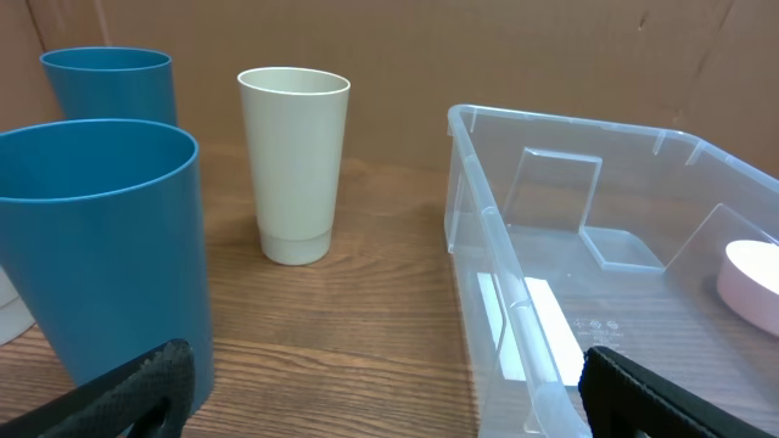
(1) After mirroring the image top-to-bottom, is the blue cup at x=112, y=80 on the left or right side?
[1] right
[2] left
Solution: 2
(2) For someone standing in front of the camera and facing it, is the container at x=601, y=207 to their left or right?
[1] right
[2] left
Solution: 2
